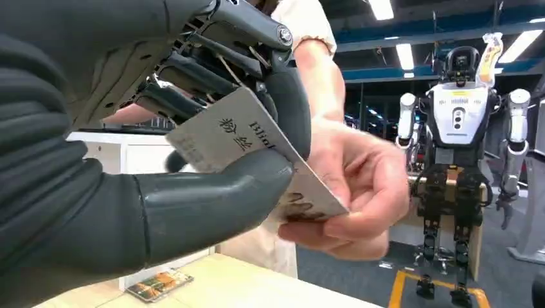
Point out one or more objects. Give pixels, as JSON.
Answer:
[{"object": "card", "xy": [235, 121]}]

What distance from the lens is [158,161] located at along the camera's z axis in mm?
460
